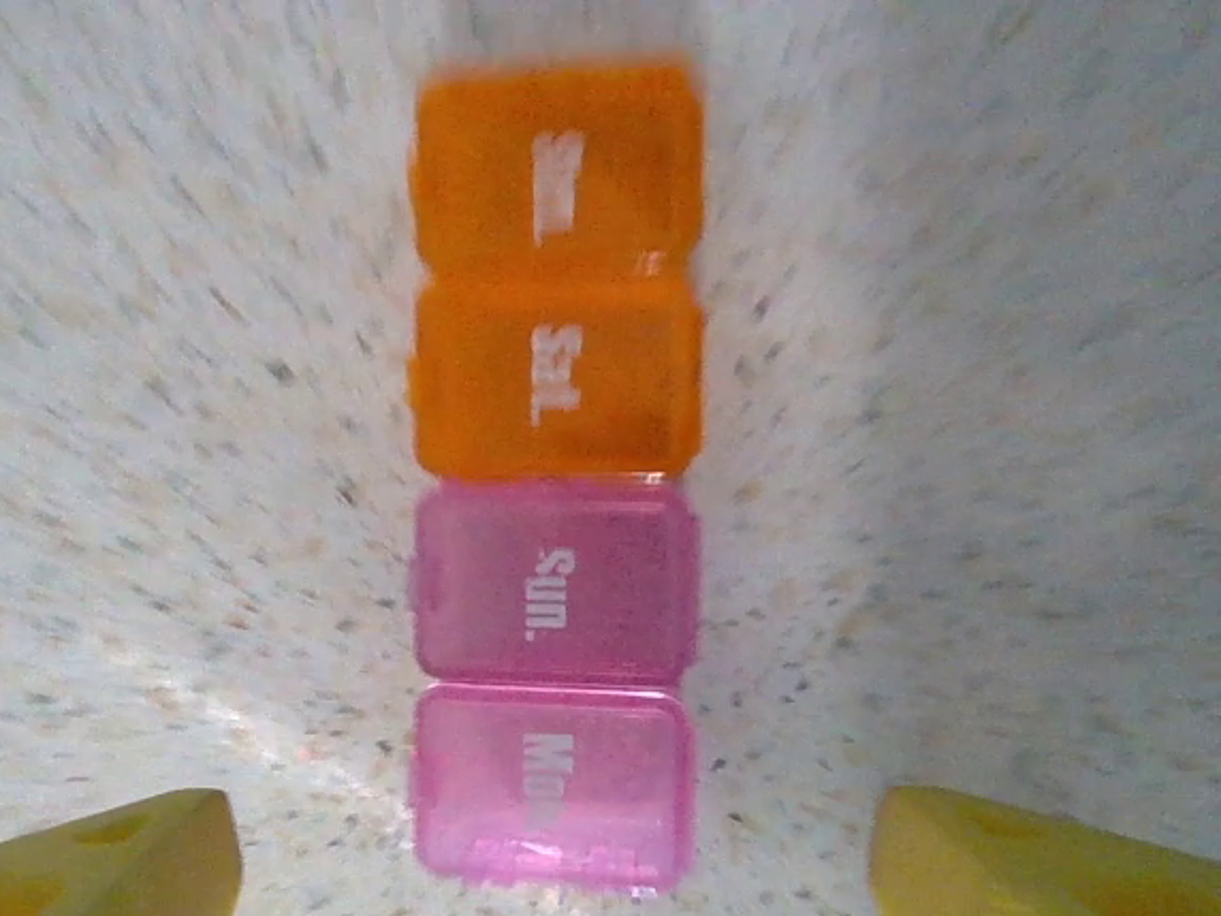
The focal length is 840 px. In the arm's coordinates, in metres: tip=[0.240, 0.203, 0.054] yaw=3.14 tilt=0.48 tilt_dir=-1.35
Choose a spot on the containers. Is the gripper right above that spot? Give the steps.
Containers: at (556, 460)
Going straight down, the gripper lands at: (571, 771)
Gap right in the image ≈ -0.001 m
Gap up in the image ≈ 0.043 m
Image right, in the arm's axes = (cos(yaw), sin(yaw)) = (cos(3.14), sin(3.14)) = (-1.000, 0.002)
Image up, in the arm's axes = (-sin(yaw), cos(yaw)) = (-0.002, -1.000)
Move = gap right · image right + gap up · image up = -0.001 · (-1.000, 0.002) + 0.043 · (-0.002, -1.000) = (0.001, -0.043) m
Target = tip + move = (0.240, 0.203) + (0.001, -0.043) = (0.241, 0.160) m
Length of the move = √(0.001² + (-0.043)²) = 0.043 m
Lined up (within 0.02 m)? 0.043 ≥ 0.02, so no
